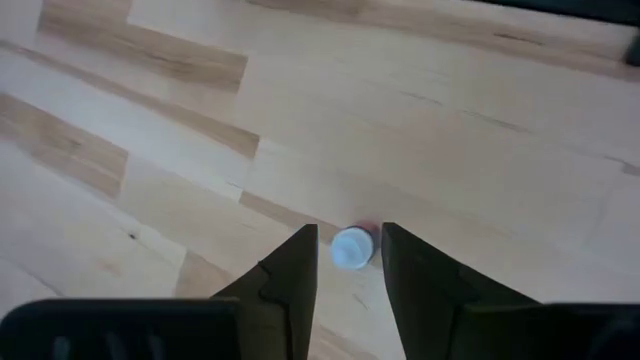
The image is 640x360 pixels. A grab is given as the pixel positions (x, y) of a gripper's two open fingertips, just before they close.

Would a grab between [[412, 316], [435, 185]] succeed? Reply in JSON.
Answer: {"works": false, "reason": "misses"}

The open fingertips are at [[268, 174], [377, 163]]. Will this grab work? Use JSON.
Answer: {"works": false, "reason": "misses"}

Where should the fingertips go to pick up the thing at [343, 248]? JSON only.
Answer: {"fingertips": [[342, 209], [385, 275]]}

